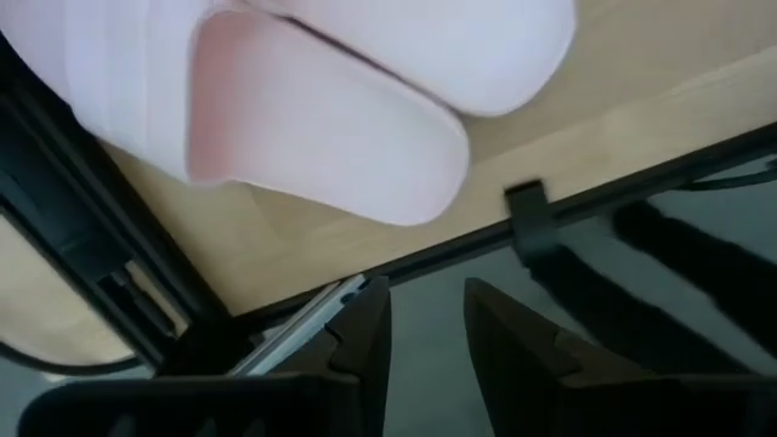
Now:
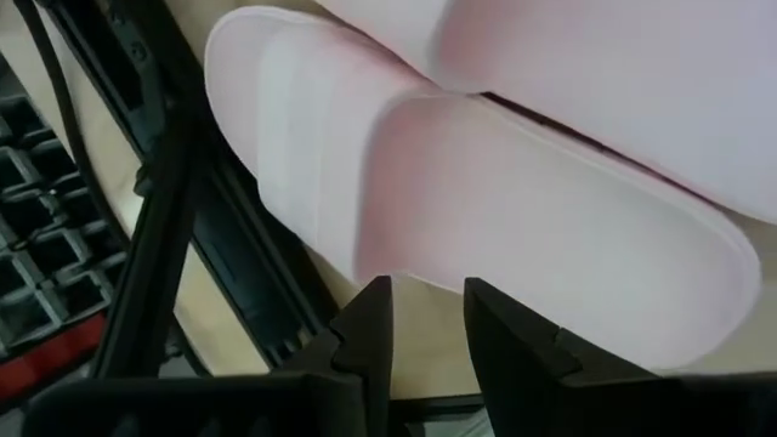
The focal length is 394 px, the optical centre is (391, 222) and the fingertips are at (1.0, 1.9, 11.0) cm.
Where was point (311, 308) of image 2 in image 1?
[139, 233]
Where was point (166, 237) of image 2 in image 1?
out of view
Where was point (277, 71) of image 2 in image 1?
out of view
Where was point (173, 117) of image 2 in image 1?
out of view
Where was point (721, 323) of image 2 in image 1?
[451, 188]
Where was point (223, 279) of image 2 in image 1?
[22, 210]
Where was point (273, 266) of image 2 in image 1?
[88, 190]
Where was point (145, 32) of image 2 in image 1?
out of view
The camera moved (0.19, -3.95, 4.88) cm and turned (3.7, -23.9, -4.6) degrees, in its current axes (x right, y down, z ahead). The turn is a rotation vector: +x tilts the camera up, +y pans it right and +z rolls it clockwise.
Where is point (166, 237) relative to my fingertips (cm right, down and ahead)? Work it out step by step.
Same point in image 1: out of view, so can't triangulate
Depth by eye: about 19.4 cm
Right of the camera = (x - centre x) * depth / focal length = (166 - 391) * 19.4 / 394 = -11.1 cm
Down from the camera = (y - centre y) * depth / focal length = (237 - 222) * 19.4 / 394 = 0.7 cm
Offset = (right, down, depth) - fingertips = (-11.1, 0.7, 19.4) - (1.0, 1.9, 11.0) = (-12.1, -1.2, 8.4) cm
Between the fingers? no
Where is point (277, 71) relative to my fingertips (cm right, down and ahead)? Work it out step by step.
Same point in image 1: out of view, so can't triangulate
Depth by eye: about 16.5 cm
Right of the camera = (x - centre x) * depth / focal length = (277 - 391) * 16.5 / 394 = -4.8 cm
Down from the camera = (y - centre y) * depth / focal length = (71 - 222) * 16.5 / 394 = -6.3 cm
Offset = (right, down, depth) - fingertips = (-4.8, -6.3, 16.5) - (1.0, 1.9, 11.0) = (-5.8, -8.2, 5.5) cm
Between the fingers? no
